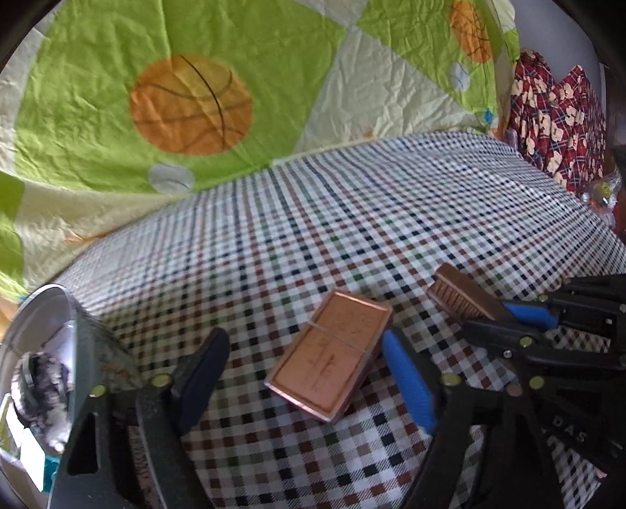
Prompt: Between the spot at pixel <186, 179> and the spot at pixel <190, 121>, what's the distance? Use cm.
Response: About 9.1 centimeters

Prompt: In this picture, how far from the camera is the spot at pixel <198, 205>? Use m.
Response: About 0.298 meters

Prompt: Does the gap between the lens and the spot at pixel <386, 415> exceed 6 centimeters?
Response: Yes

